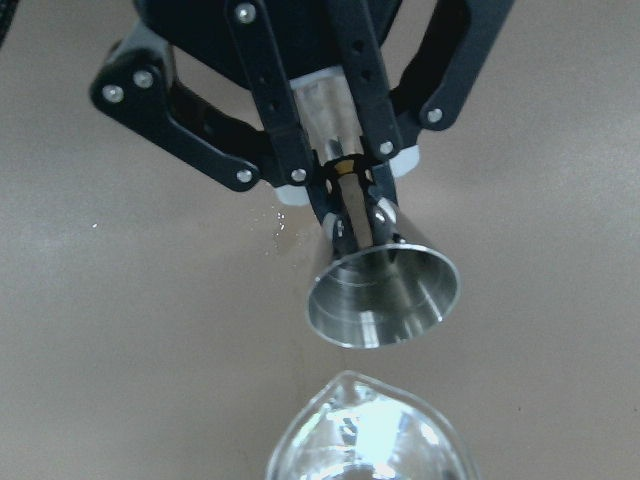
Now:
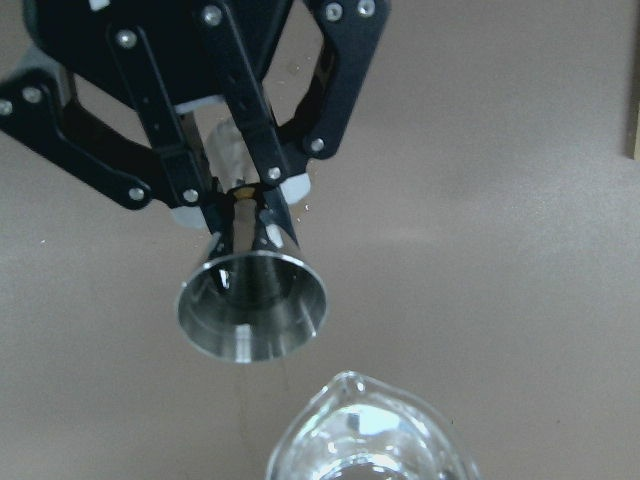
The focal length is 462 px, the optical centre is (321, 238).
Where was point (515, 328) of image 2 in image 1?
[595, 313]
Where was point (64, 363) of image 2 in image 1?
[121, 345]
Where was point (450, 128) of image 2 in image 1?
[534, 93]
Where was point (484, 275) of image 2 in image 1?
[564, 257]
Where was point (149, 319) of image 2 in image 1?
[204, 302]
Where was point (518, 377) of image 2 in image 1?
[595, 365]
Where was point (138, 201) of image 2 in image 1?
moved
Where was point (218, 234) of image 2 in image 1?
moved
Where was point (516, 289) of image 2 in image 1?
[599, 272]
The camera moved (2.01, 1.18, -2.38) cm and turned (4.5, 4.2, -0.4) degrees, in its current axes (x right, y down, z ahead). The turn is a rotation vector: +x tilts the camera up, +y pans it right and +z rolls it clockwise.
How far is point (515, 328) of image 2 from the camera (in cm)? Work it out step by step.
Same point in image 1: (595, 313)
Lens distortion: small
Without the rotation = (595, 313) rotated by (-4.5, -4.2, 0.4) degrees = (554, 349)
Parallax in x = 554 - 515 = 39 px
Pixels from centre = 554 - 321 = 233 px
Depth = (focal length * move right - pixels from centre * move ahead) / parallax = (462 * 2.01 - 233 * (-2.38)) / 39 = (928.62 - (-554.54)) / 39 = 1483.16 / 39 = 38.0 cm
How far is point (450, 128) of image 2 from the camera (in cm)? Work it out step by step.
Same point in image 1: (534, 93)
Lens distortion: small
Without the rotation = (534, 93) rotated by (-4.5, -4.2, 0.4) degrees = (491, 137)
Parallax in x = 491 - 450 = 41 px
Pixels from centre = 491 - 321 = 170 px
Depth = (focal length * move right - pixels from centre * move ahead) / parallax = (462 * 2.01 - 170 * (-2.38)) / 41 = (928.62 - (-404.6)) / 41 = 1333.22 / 41 = 32.5 cm
